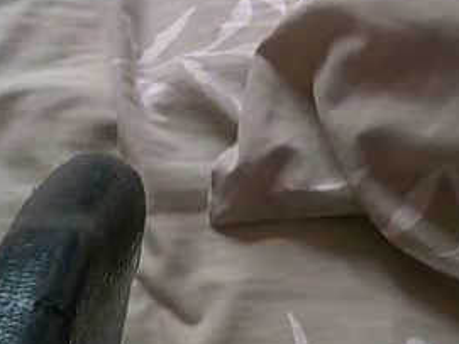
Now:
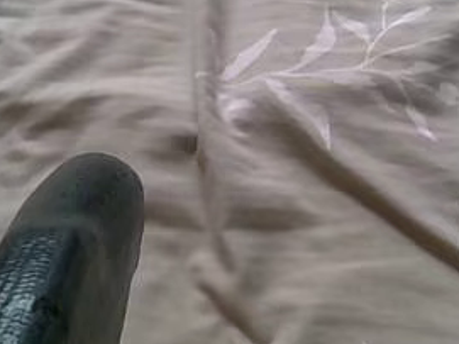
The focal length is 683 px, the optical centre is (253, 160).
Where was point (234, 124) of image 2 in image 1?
[154, 108]
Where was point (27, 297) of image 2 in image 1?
on the gripper
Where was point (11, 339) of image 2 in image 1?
on the gripper
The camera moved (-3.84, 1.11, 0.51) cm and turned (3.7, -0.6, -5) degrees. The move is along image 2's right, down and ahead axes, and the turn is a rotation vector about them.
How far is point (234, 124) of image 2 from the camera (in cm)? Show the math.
Same point in image 1: (154, 108)
Lens distortion: small
Corrected for the turn = (154, 108) rotated by (-3.7, 0.6, 5) degrees = (165, 144)
Disparity in x = 165 - 234 = -69 px
Pixels from centre = 165 - 253 = -88 px
Depth = (focal length · move right - pixels from centre · move ahead) / disparity = (683 · (-3.84) - (-88) · 0.51) / (-69) = (-2622.72 - (-44.88)) / (-69) = -2577.84 / (-69) = 37.4 cm
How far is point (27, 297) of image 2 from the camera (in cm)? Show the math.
Same point in image 1: it moves with the camera, so can't triangulate
Depth by eye ≈ 6.4 cm
